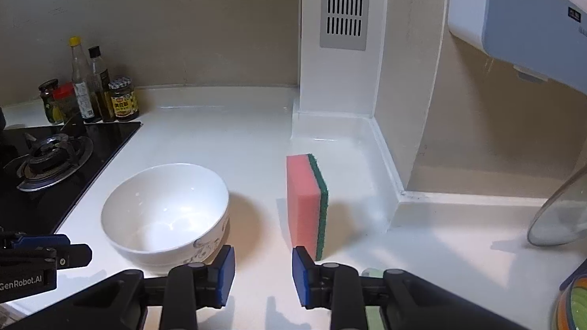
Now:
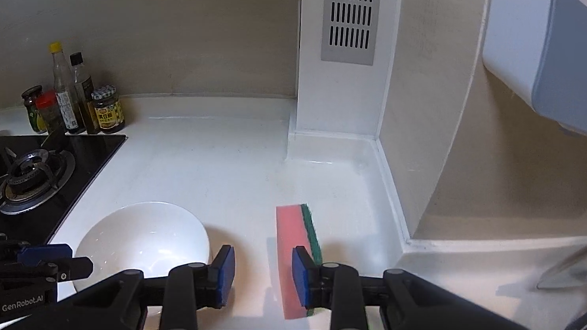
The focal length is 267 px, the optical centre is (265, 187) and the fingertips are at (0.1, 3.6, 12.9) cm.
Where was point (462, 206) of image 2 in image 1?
[446, 156]
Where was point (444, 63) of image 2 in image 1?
[421, 38]
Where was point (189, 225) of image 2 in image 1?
[210, 182]
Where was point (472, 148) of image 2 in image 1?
[448, 101]
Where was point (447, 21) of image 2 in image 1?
[421, 5]
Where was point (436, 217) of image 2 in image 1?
[425, 167]
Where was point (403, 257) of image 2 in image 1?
[400, 206]
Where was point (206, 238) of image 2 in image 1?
[226, 194]
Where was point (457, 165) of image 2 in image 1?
[436, 116]
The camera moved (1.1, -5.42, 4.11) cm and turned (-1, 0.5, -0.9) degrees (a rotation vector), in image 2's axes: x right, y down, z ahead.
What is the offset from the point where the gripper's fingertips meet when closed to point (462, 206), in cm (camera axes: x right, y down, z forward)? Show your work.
Same point in image 1: (446, 156)
Lens distortion: too large to triangulate
Estimated depth ≈ 20.7 cm
Right of the camera ≈ 19.0 cm
Down from the camera ≈ 1.8 cm
From the fingertips = (right, down, depth) - fingertips = (19.0, 1.8, 20.7) - (0.1, 3.6, 12.9) = (18.9, -1.8, 7.8) cm
Would the fingertips close on that exact spot? no
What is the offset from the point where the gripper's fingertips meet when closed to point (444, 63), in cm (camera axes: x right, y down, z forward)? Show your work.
Same point in image 1: (421, 38)
Lens distortion: too large to triangulate
Estimated depth ≈ 18.1 cm
Right of the camera ≈ 16.0 cm
Down from the camera ≈ -11.1 cm
From the fingertips = (right, down, depth) - fingertips = (16.0, -11.1, 18.1) - (0.1, 3.6, 12.9) = (15.9, -14.7, 5.2) cm
Would the fingertips close on that exact spot? no
